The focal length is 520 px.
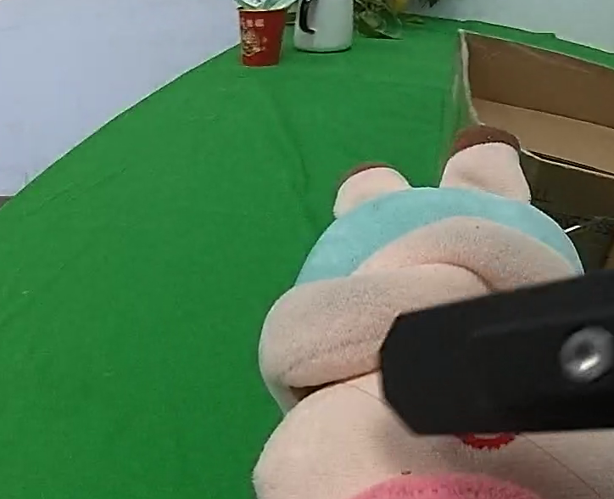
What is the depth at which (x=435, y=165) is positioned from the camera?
1.458ft

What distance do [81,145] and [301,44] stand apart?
1.458 ft

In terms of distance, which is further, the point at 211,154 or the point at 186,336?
the point at 211,154

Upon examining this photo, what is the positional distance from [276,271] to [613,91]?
516 millimetres

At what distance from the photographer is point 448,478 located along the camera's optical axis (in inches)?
2.92

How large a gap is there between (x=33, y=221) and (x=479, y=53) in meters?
0.516

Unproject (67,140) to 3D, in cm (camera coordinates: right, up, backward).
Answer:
(-90.1, 42.3, -176.6)

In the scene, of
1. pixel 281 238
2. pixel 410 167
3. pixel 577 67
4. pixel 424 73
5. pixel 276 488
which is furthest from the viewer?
pixel 424 73

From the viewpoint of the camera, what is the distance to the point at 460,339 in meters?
0.065

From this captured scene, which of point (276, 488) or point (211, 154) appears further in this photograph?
point (211, 154)

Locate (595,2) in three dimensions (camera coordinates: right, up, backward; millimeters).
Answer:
(688, 688, -1116)

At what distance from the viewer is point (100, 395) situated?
0.773 ft

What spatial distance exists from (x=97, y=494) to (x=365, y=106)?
1.567ft

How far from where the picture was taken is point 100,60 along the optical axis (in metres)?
1.569

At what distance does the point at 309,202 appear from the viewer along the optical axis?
1.237ft

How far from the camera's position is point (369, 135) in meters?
0.492

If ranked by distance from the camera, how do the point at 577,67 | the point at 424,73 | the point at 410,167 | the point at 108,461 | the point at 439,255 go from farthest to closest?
the point at 424,73, the point at 577,67, the point at 410,167, the point at 108,461, the point at 439,255

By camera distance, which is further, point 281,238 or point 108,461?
point 281,238

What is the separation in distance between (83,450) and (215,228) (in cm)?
17.7

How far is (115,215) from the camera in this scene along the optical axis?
37.3 cm

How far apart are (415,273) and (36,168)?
6.898 ft

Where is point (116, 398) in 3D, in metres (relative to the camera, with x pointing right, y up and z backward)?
(-0.095, -0.065, -0.234)

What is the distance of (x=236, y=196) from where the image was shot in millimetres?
388
